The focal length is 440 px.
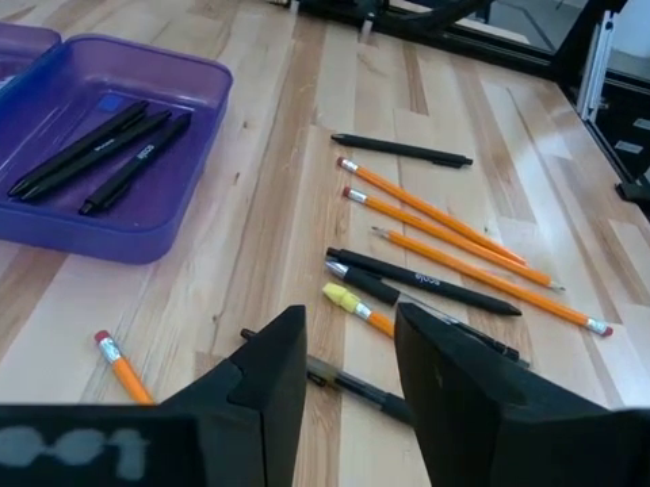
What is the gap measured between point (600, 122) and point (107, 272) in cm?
75.8

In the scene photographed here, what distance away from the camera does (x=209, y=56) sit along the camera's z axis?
1.541ft

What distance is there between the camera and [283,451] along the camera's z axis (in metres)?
0.068

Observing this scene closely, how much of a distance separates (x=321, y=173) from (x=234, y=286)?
0.144m

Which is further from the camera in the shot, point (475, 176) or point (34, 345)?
point (475, 176)

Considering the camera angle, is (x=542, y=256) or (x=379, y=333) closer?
(x=379, y=333)

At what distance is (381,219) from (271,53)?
28.0 centimetres

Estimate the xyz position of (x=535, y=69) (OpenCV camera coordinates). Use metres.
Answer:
(0.320, -0.265, 0.672)

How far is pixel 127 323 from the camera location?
0.776ft

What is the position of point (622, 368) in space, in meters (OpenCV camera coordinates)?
(0.207, 0.087, 0.306)

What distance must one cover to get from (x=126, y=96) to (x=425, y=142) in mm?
288

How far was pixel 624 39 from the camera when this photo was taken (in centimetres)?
333.8

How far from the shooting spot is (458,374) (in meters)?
0.072

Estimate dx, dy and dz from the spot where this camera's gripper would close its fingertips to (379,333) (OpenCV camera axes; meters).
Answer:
(0.026, 0.036, 0.166)

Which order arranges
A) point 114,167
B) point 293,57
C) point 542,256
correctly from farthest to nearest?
point 293,57, point 542,256, point 114,167

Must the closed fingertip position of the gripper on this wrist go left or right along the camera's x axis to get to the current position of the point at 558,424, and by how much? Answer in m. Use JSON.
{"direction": "right", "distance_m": 0.018}

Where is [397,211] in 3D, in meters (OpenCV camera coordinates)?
(0.058, -0.026, 0.357)

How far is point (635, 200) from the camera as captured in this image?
47.3 cm

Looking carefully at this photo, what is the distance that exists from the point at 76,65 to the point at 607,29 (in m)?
0.658

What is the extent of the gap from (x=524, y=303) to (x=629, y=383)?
0.083m

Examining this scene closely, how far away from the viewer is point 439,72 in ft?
1.947

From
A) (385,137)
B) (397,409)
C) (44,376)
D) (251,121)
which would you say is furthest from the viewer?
(385,137)

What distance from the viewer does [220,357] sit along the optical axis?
23.7 cm

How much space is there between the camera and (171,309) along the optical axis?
0.820 feet

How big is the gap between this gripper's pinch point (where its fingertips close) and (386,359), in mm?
164

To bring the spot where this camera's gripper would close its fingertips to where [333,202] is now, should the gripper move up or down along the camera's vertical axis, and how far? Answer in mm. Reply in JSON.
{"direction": "up", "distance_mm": 53}
